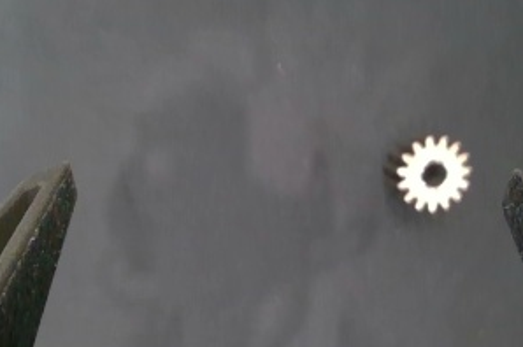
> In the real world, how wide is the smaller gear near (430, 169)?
4.1 centimeters
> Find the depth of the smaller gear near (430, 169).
32.3 centimeters
